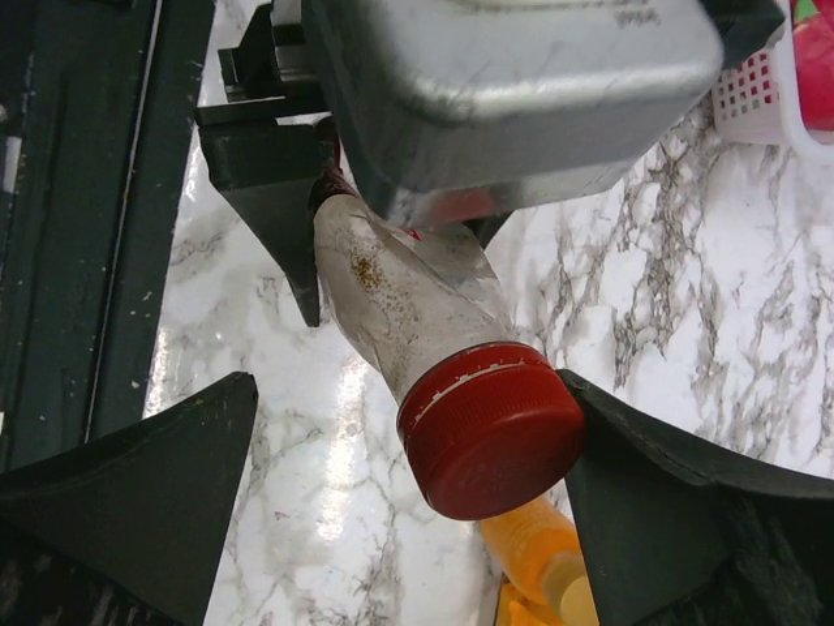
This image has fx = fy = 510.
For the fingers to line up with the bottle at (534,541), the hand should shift 9 centimetres right.
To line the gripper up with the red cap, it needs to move 2 centimetres right.
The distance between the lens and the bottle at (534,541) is 36 centimetres.
